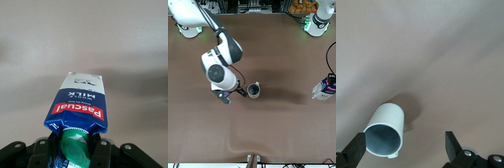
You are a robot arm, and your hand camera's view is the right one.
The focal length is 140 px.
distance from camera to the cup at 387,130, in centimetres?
About 31.8cm from the camera.
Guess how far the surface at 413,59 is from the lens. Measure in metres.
0.310m, roughly.
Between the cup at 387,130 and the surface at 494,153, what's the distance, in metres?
I get 0.320m.
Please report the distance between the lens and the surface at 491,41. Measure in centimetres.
Close to 30.6cm.
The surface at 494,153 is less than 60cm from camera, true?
Yes.
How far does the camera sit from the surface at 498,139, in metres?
Roughly 0.386m.
